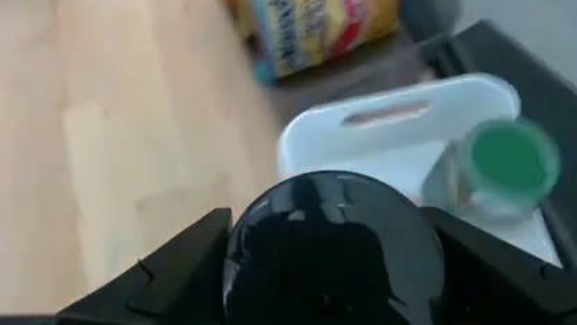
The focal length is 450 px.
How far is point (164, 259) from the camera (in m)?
0.077
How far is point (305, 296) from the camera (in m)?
0.082
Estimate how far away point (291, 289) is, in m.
0.083
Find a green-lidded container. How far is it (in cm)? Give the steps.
Pixel: (491, 179)
Opposite edges: (491, 121), (491, 222)
Span in pixels = 222 - 121 = 101 px
Real span: about 5.0 cm
Depth = focal length * real span / span in pixels = 450 * 5.0 / 101 = 22.3 cm
